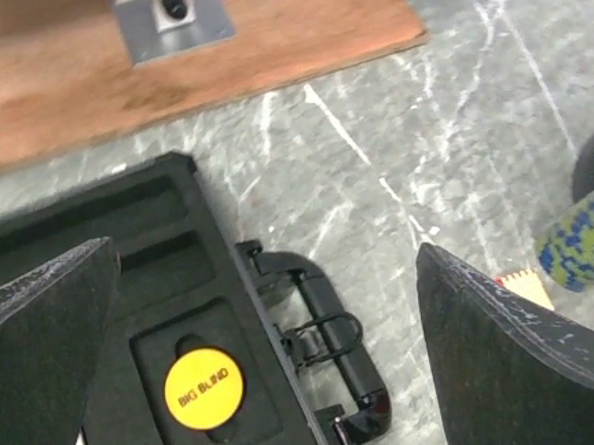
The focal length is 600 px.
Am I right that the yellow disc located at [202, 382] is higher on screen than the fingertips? No.
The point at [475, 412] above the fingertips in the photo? No.
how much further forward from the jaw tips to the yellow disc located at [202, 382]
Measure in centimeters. 6 centimeters.
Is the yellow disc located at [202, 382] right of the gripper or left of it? Left.
